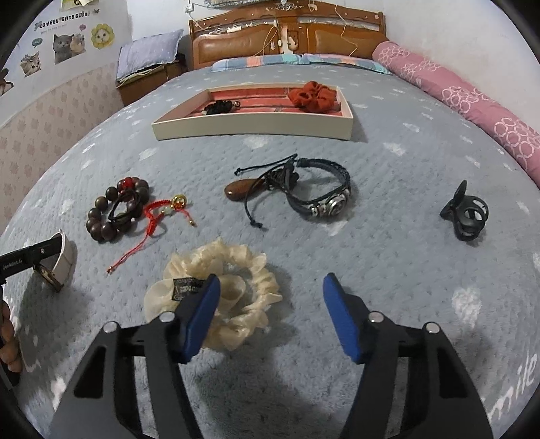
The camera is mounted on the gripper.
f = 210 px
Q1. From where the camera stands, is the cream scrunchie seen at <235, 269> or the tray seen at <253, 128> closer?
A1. the cream scrunchie

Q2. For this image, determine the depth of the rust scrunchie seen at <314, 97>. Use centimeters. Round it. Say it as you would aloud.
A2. thirty-two centimetres

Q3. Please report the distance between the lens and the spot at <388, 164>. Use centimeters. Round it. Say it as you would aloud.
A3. twenty-two centimetres

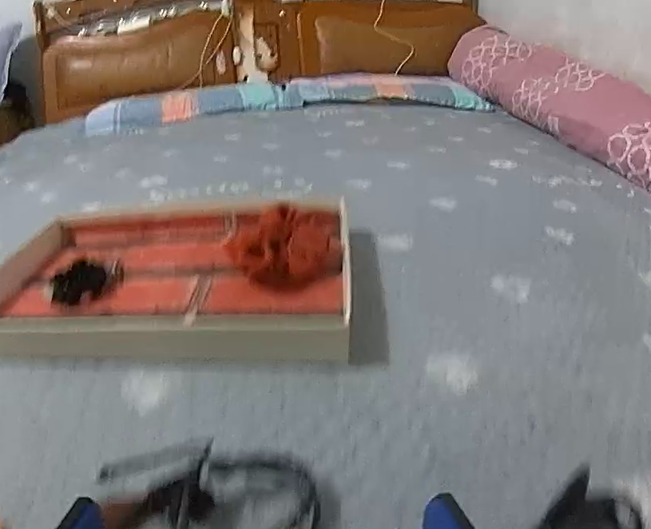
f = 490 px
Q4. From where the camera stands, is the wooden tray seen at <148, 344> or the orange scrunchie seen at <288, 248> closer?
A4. the wooden tray

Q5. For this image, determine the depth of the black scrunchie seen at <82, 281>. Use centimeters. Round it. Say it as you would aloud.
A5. forty centimetres

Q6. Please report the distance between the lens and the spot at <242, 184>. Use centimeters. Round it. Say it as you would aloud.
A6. seventy-one centimetres

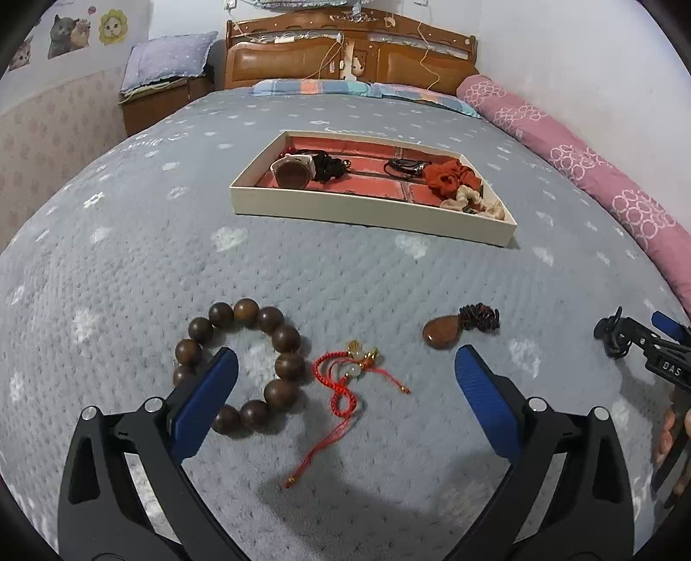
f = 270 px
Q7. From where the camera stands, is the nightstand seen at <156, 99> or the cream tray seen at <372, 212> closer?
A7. the cream tray

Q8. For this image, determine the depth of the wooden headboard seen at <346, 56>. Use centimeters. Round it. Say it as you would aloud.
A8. one hundred thirty-one centimetres

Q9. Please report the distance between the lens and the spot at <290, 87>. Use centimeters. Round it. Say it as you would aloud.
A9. one hundred eleven centimetres

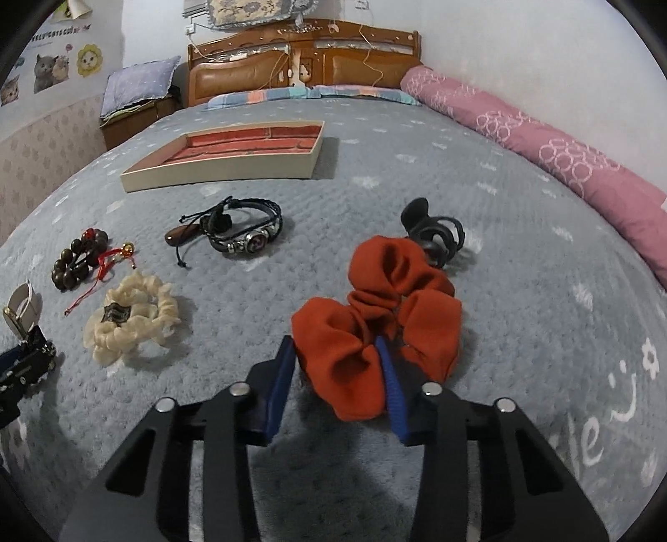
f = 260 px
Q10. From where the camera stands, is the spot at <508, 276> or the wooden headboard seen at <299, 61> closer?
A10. the spot at <508, 276>

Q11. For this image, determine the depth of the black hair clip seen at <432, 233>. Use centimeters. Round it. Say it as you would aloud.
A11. eighteen centimetres

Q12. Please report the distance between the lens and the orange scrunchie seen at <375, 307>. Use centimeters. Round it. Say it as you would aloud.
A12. twelve centimetres

